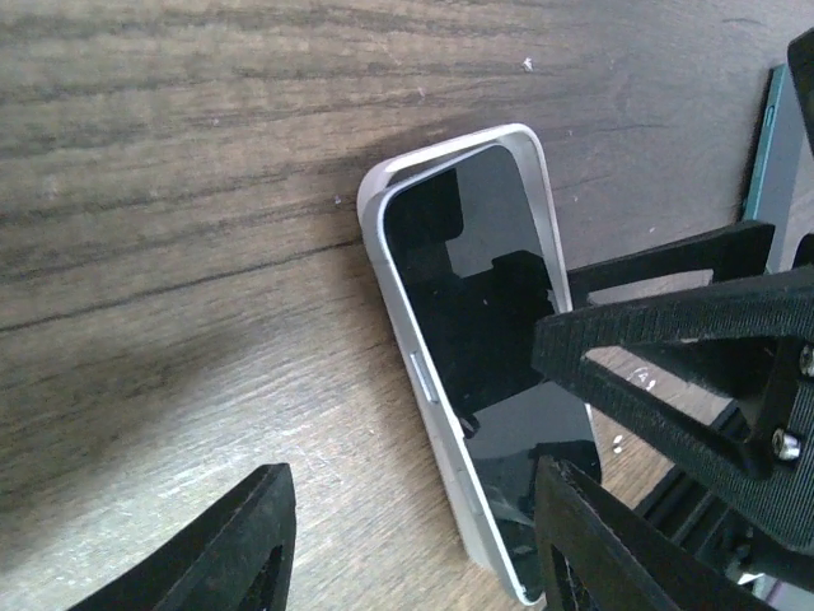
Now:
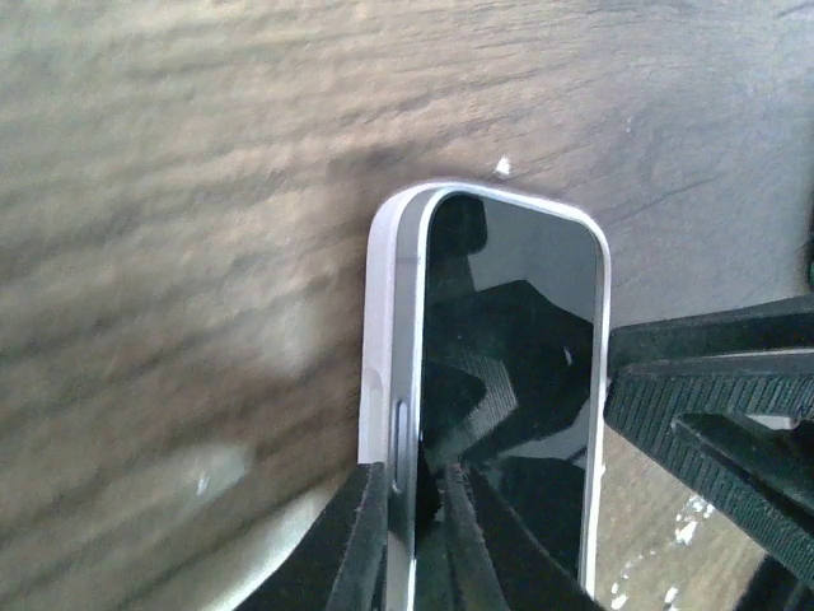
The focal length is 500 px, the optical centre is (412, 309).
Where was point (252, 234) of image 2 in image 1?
[380, 50]
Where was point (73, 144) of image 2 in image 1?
out of view
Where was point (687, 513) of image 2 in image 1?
[634, 380]
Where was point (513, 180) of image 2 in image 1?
[532, 74]
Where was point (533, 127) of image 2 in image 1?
[548, 43]
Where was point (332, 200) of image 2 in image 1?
[425, 46]
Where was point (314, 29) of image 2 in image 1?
out of view
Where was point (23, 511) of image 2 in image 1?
[246, 171]
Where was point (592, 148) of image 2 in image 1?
[585, 71]
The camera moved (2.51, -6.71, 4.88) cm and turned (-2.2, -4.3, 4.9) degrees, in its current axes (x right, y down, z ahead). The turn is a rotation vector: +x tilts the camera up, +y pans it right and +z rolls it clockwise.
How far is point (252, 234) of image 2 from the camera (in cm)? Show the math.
Match in image 1: (380, 50)
Lens distortion: small
Corrected for the turn = (380, 50) rotated by (2.2, 4.3, -4.9) degrees = (394, 28)
Disparity in y = 28 - 234 = -206 px
Pixels from centre = 28 - 309 = -281 px
Depth = (focal length · move down - pixels from centre · move ahead) / disparity = (500 · (-6.71) - (-281) · 4.88) / (-206) = (-3355 - (-1371.28)) / (-206) = -1983.72 / (-206) = 9.6 cm
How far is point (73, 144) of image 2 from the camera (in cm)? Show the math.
Match in image 1: out of view, so can't triangulate
Depth by eye ≈ 7.8 cm
